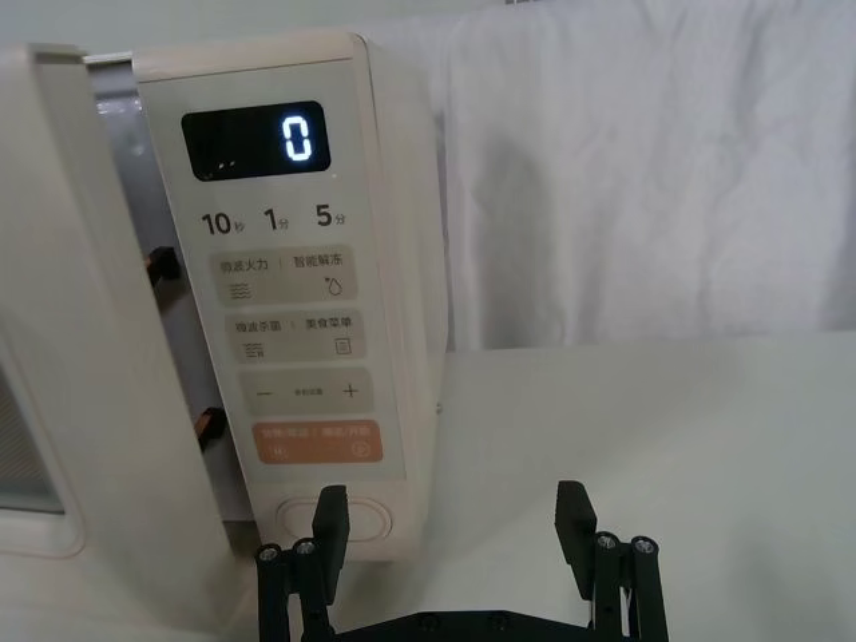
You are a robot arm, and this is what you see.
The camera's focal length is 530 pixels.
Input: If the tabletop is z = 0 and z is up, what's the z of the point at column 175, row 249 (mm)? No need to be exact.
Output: Its height is 185 millimeters.
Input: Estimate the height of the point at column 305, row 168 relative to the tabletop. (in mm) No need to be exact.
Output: It's 212 millimeters up.
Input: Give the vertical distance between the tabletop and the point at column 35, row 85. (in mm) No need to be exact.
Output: Its height is 242 millimeters.
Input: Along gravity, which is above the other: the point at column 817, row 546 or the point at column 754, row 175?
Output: It's the point at column 754, row 175.
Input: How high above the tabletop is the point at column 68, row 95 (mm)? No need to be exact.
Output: Its height is 240 millimeters.
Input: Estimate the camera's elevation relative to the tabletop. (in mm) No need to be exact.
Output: The camera is at 233 millimeters.
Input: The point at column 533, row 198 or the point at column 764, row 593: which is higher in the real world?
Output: It's the point at column 533, row 198.
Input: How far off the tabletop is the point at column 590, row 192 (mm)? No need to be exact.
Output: Its height is 130 millimeters.
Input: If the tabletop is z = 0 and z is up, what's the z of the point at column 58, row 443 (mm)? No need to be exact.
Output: It's 146 millimeters up.
